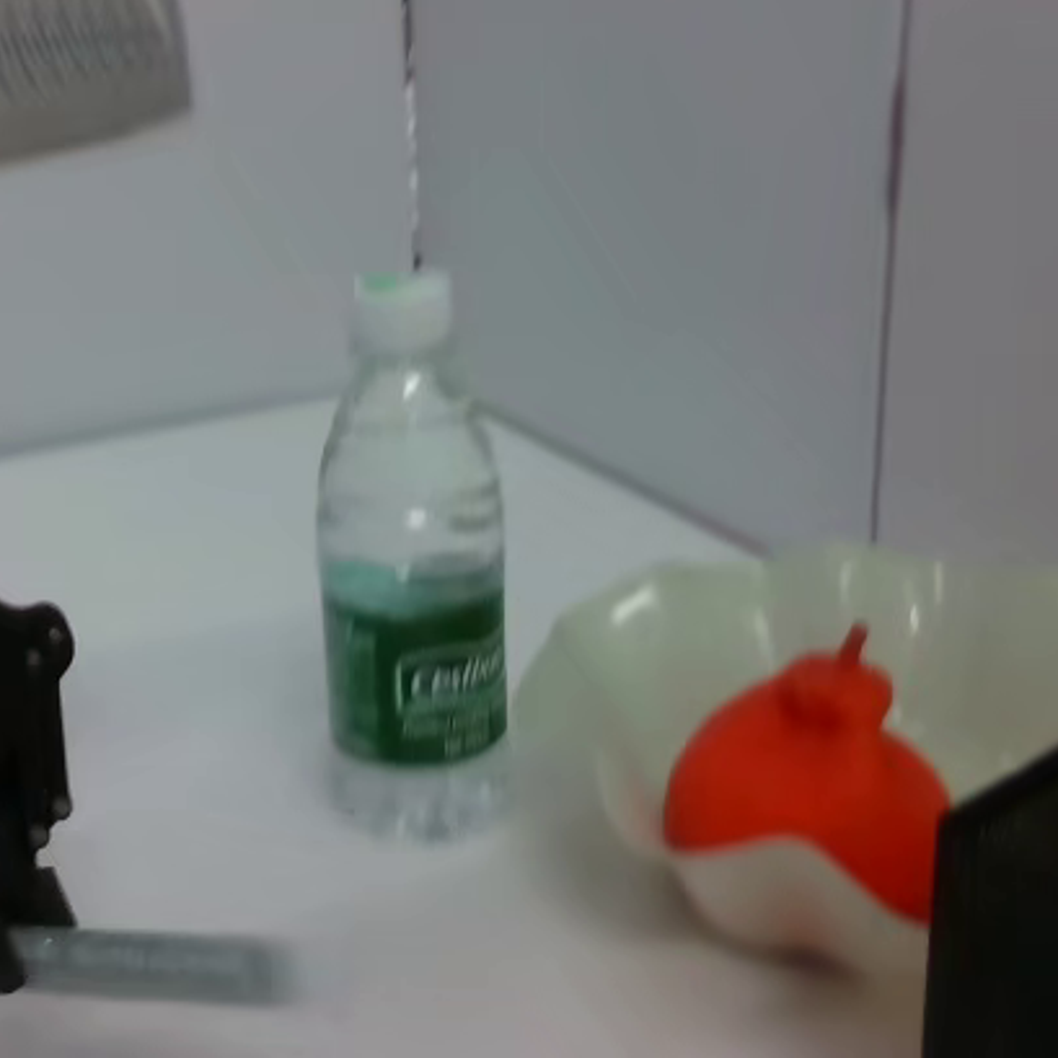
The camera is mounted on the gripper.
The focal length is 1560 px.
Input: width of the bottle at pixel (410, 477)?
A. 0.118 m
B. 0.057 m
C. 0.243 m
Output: B. 0.057 m
